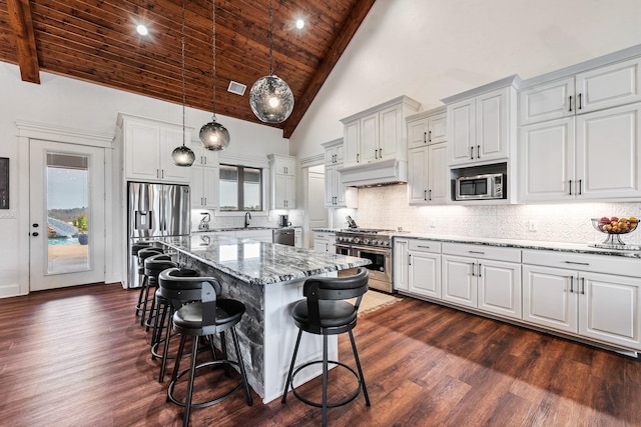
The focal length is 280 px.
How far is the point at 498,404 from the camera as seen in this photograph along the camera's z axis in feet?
6.10

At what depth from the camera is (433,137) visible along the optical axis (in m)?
4.10

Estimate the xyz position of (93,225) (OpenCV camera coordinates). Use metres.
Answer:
(-3.96, 0.21, 4.93)

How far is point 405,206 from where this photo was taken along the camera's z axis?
15.7ft

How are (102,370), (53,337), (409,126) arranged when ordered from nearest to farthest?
(102,370) → (53,337) → (409,126)

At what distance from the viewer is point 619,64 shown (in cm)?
262

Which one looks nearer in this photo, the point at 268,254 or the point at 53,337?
the point at 268,254

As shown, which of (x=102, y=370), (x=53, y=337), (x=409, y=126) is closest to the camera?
(x=102, y=370)

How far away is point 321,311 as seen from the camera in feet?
6.13

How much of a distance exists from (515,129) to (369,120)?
219cm

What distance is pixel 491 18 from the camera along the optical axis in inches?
152

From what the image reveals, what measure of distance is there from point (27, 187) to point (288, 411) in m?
5.35

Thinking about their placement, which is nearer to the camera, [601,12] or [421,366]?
[421,366]

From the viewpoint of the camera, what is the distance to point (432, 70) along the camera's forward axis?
4.54 m

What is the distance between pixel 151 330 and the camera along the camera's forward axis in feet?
9.98

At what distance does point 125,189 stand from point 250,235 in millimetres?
2490

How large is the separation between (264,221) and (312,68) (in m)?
3.73

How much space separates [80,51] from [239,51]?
8.09 feet

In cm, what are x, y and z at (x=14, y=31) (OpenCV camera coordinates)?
(-415, -247, 384)

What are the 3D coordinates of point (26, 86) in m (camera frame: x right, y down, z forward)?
(-4.59, -1.98, 4.41)

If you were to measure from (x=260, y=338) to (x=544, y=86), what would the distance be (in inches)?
149

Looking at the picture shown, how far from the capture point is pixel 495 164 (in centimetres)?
348

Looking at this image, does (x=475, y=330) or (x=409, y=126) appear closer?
(x=475, y=330)
